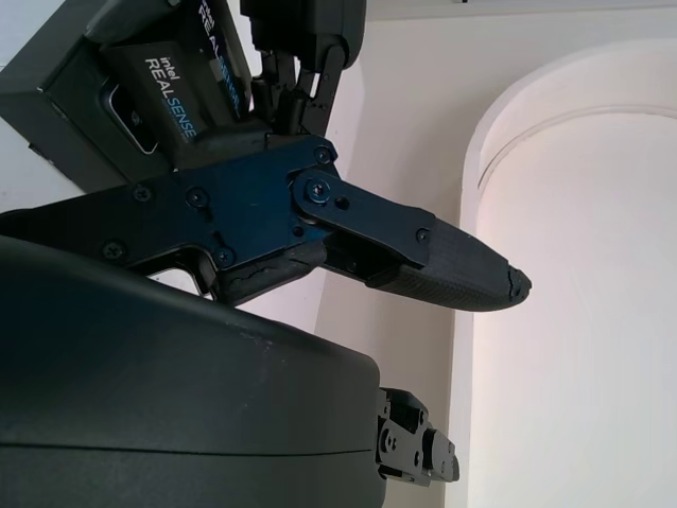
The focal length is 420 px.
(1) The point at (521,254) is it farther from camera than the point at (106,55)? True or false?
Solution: True
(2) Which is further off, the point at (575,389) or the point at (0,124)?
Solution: The point at (575,389)
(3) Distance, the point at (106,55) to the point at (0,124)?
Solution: 0.059 m
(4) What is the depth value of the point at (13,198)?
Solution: 0.208 m
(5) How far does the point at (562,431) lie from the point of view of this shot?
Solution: 0.553 m
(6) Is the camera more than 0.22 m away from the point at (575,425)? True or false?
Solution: True
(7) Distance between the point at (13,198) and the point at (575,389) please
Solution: 0.651 m
